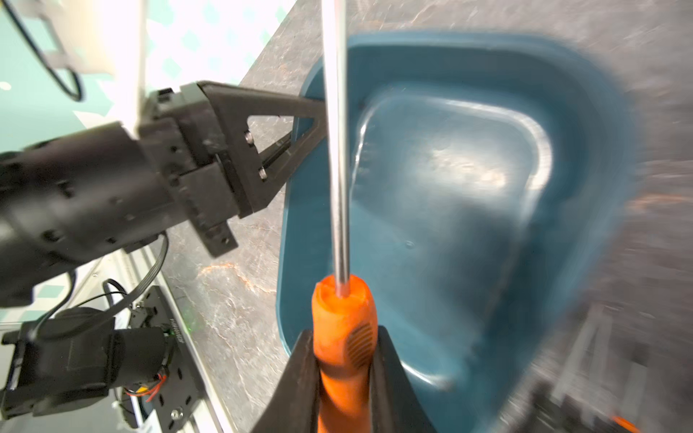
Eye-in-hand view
The distance from the camera to the screwdriver at (343,318) is 0.071 m.
From the screwdriver at (343,318) to the surface at (167,288) it is 0.445 m.
In the depth comparison of the surface at (408,149) and the surface at (199,372), the closer one is the surface at (408,149).
The picture puts the surface at (64,245) at a depth of 0.115 m.
Taking depth into account, the surface at (199,372) and the surface at (116,415) are 0.161 m apart.
From the viewpoint of this photo, the surface at (116,415) is 0.352 m away.
